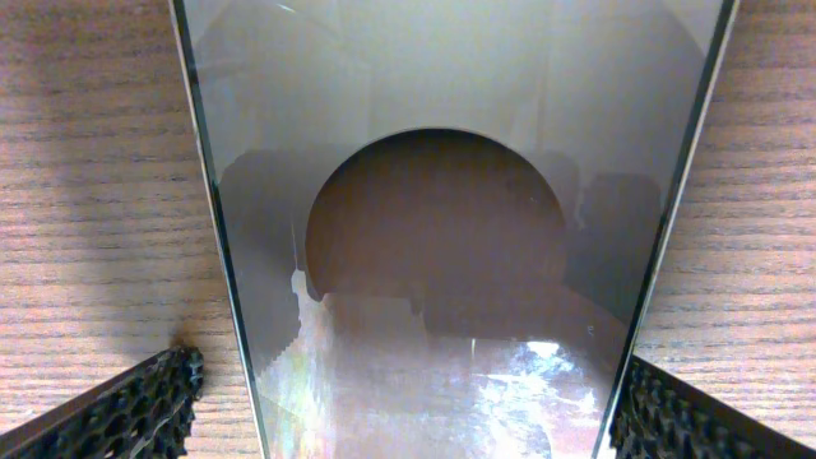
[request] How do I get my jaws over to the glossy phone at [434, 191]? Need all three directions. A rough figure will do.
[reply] Right 0 cm, then up 5 cm, then back 0 cm.
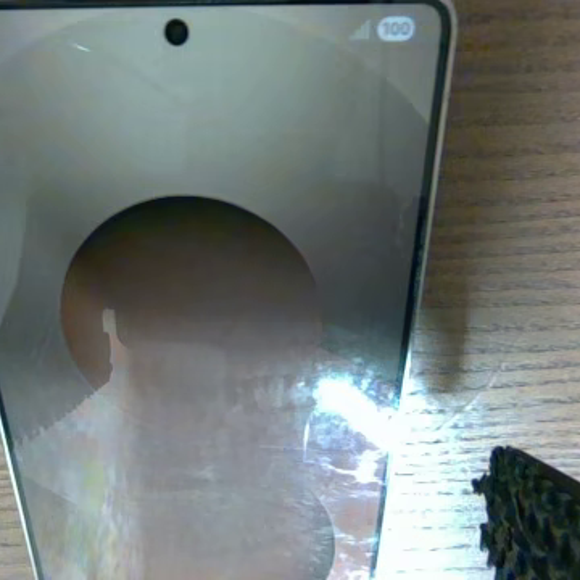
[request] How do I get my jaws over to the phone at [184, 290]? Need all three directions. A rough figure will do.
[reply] Left 1 cm, then up 3 cm, then forward 1 cm.
